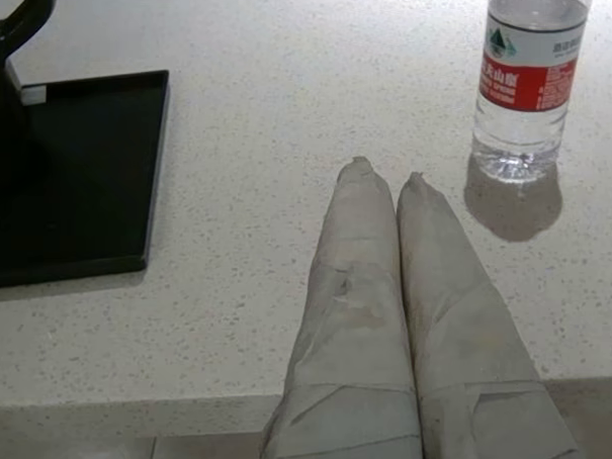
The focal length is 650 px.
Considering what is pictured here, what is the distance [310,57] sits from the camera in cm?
61.3

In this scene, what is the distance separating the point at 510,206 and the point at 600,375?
5.45 inches

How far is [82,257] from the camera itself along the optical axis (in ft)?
1.426

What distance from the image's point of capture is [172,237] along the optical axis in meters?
0.446

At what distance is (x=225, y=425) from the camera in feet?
1.183

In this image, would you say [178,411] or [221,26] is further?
[221,26]

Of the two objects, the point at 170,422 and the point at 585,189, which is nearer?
the point at 170,422

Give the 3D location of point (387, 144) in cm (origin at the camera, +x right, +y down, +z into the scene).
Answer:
(6.4, -6.6, 50.3)

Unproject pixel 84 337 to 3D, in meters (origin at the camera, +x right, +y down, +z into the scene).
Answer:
(-0.130, 0.064, 0.389)

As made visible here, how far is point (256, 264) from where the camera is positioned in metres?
0.420

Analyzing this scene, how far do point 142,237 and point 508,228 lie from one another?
0.240 meters

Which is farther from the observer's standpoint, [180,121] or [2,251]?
[180,121]

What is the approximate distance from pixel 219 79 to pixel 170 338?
0.953 ft

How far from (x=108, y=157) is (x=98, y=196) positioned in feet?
0.158

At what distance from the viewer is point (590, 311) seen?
0.368 meters

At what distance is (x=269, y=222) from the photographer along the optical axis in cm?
44.8

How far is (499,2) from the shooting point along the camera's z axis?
1.289ft
